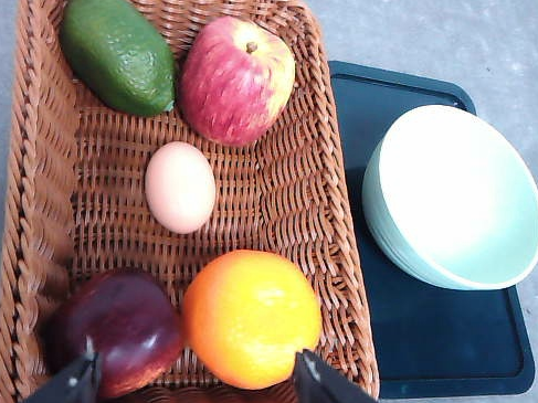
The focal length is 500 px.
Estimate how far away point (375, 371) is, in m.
0.28
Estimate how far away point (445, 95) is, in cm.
46.1
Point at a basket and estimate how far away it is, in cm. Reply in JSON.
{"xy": [78, 218], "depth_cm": 30.7}
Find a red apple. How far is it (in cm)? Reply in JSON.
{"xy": [238, 77], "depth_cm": 29.6}
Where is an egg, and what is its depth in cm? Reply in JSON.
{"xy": [179, 186], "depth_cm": 29.5}
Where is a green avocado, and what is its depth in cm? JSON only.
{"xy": [113, 46], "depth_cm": 29.5}
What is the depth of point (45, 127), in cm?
27.6
